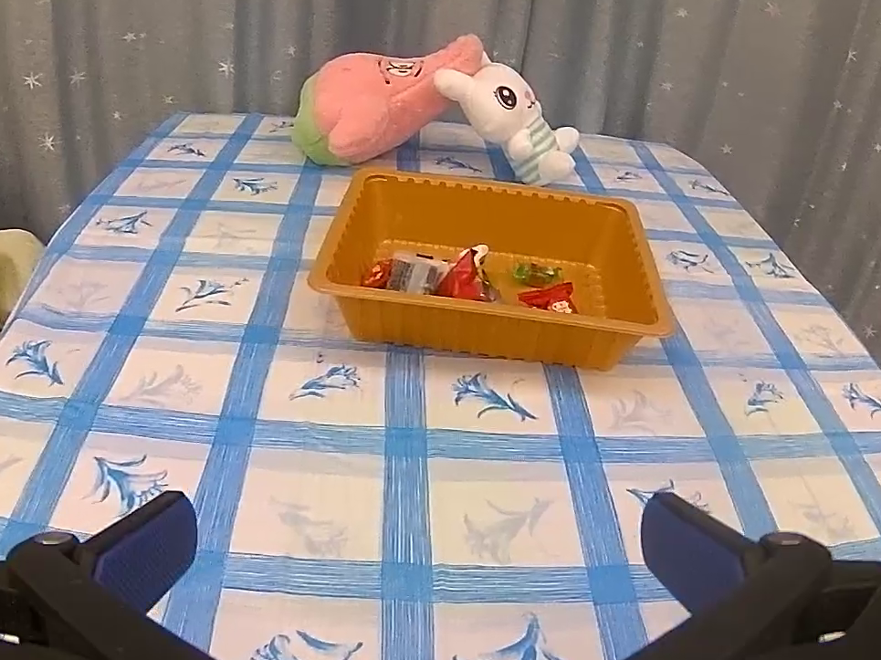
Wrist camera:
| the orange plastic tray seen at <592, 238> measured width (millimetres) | 272 |
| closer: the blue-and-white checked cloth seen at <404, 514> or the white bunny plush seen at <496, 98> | blue-and-white checked cloth |
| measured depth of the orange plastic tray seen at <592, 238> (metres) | 0.64 |
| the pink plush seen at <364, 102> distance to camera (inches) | 29 |
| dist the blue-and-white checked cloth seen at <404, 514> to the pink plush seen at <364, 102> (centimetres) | 51 |
